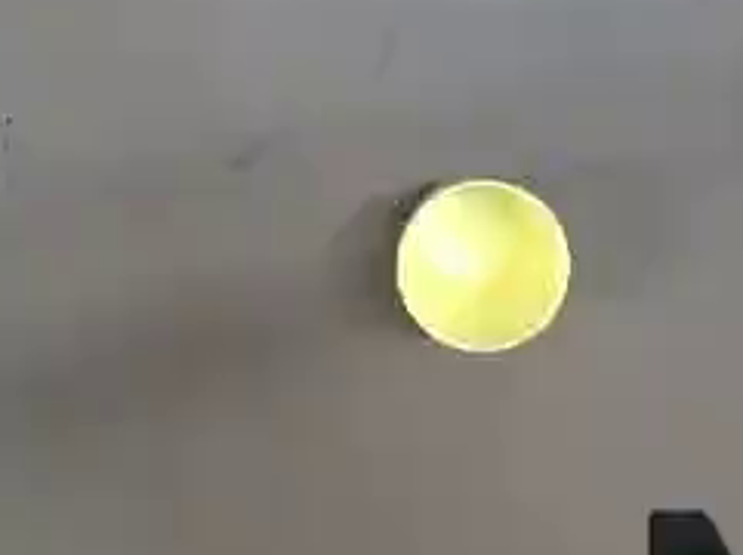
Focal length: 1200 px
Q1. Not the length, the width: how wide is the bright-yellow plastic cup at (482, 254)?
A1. 7.7 centimetres.

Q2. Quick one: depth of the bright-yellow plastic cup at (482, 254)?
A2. 54.5 centimetres.

